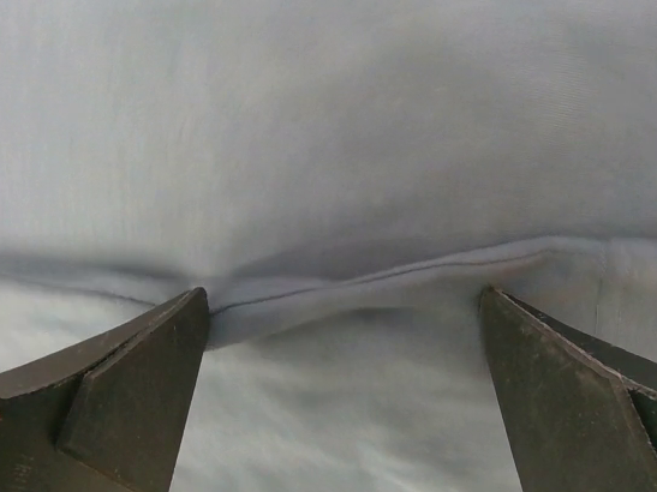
What's the length of the vector from the spot at (434, 61) to the spot at (581, 24) (meters)? A rough figure will do.
Looks like 0.04 m.
What's the length of the vector from the spot at (198, 460) to the spot at (645, 463) (meters)? A rough figure will do.
Looks like 0.16 m.
What's the length of the vector from the spot at (12, 245) to the spot at (550, 141) (meters)? A rough figure will do.
Looks like 0.19 m.
